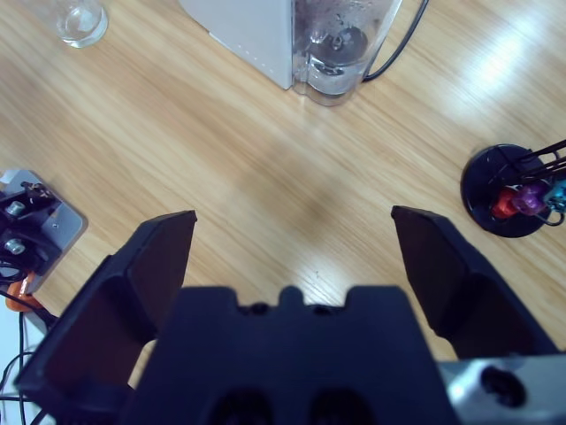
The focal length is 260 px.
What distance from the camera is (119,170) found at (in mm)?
312

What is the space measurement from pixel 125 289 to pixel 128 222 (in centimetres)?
27.7

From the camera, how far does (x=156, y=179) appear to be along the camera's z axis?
31.1cm

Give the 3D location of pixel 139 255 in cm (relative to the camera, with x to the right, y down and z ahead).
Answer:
(-4.4, 0.9, 7.7)

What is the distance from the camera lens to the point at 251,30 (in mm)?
261

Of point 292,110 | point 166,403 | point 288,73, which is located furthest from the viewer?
point 292,110

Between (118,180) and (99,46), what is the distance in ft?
0.586

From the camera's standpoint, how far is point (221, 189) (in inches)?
12.21

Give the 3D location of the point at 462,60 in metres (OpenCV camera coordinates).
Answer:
(0.214, -0.205, 0.323)

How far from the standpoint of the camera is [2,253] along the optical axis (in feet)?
0.855

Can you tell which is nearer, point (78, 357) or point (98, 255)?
point (78, 357)

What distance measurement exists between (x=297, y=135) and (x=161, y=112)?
168 mm

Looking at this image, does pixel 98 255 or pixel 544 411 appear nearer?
pixel 544 411

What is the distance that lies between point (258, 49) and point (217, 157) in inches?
4.90

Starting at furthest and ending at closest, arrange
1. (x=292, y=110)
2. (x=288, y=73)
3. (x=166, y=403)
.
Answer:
(x=292, y=110) → (x=288, y=73) → (x=166, y=403)

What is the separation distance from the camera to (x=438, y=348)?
0.279 meters

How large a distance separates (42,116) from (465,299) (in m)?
0.463

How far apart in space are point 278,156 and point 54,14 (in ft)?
1.151

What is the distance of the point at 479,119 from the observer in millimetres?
317

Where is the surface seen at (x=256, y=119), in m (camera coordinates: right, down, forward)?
(-0.041, -0.128, 0.317)

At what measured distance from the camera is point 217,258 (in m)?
0.303

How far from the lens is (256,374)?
0.142ft
